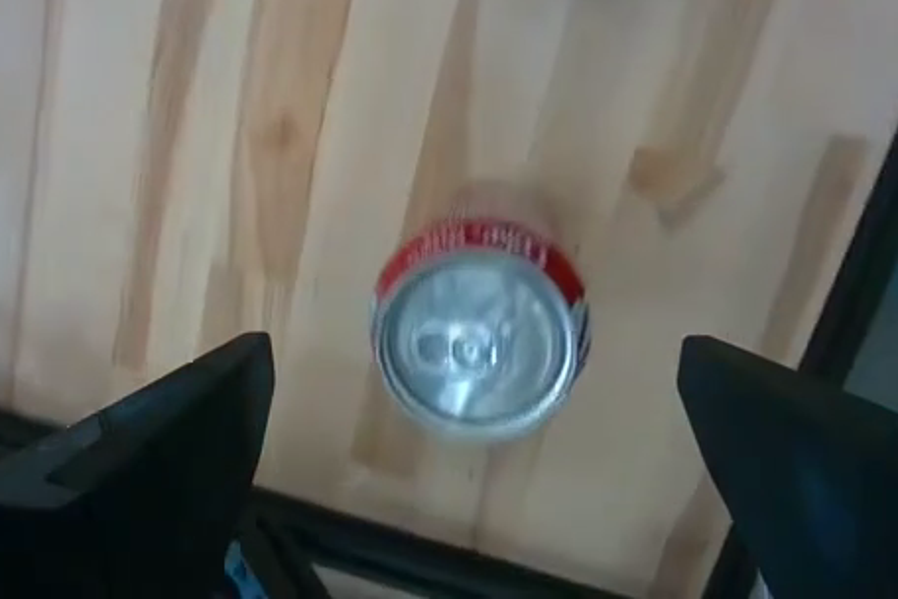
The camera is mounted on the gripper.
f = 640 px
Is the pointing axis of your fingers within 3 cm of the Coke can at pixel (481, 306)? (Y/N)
Y.
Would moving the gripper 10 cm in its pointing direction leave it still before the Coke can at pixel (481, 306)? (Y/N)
N.
